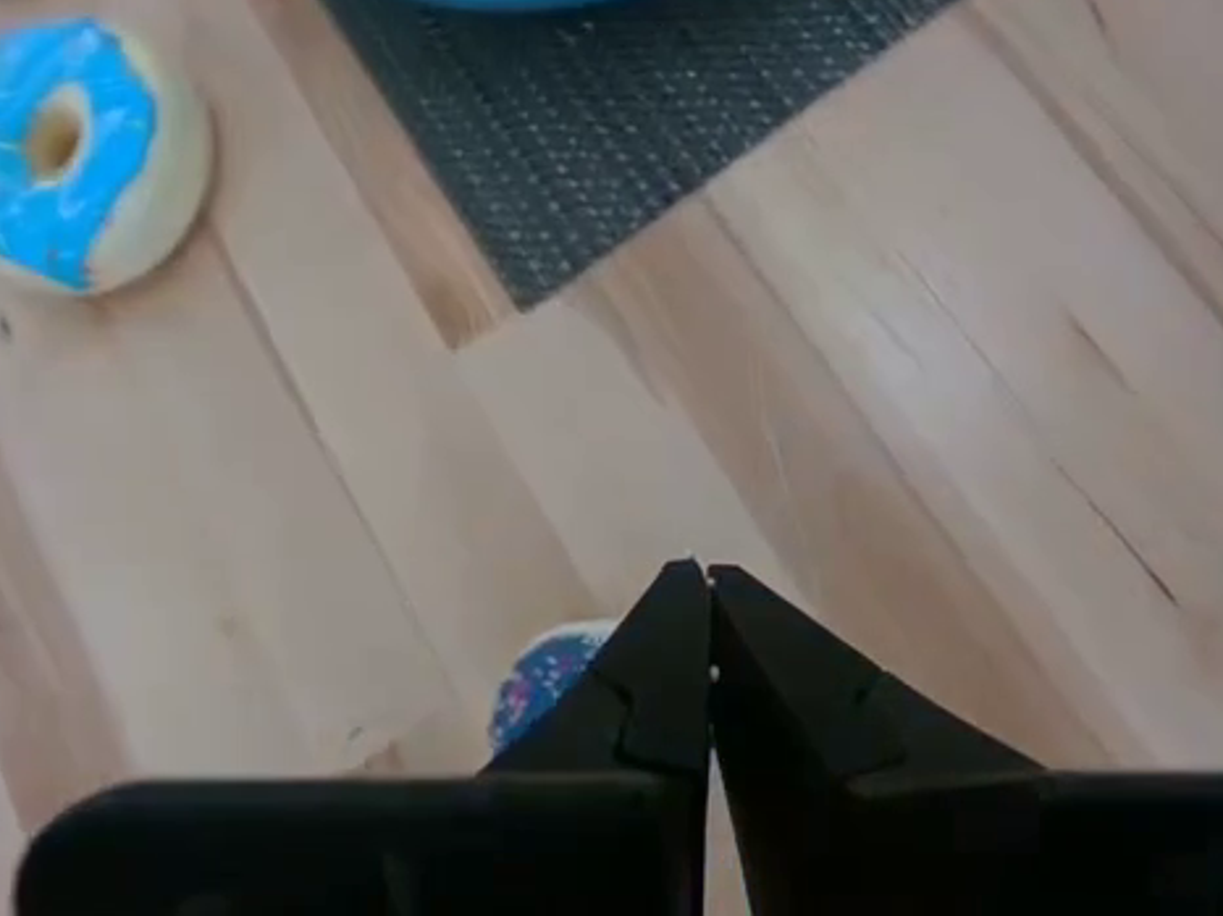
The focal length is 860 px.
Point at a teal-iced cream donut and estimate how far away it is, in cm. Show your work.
Position in the image: (74, 127)
Endpoints: (13, 274), (130, 40)
Size in the image = √((130 − 13)² + (274 − 40)²) = 262 px
True size ≈ 7.4 cm
Depth = focal length × true size / size in the image = 860 × 7.4 / 262 = 24.3 cm
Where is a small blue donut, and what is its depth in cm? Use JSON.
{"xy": [27, 219], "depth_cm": 23.5}
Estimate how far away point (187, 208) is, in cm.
24.7
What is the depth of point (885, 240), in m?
0.209
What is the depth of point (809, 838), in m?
0.065
